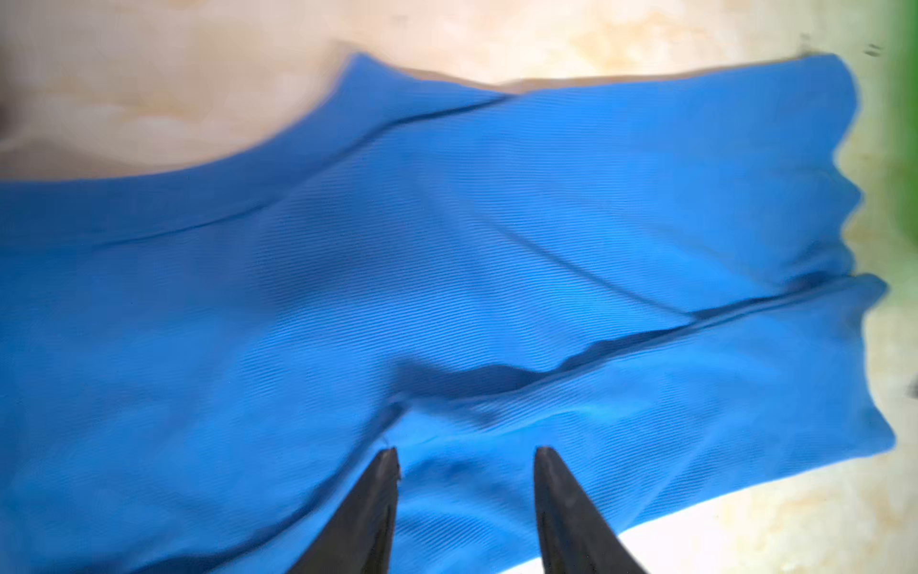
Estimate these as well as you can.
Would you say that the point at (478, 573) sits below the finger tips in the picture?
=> yes
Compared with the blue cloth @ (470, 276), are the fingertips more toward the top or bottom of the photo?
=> bottom
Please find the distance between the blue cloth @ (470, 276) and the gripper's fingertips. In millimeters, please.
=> 99 mm
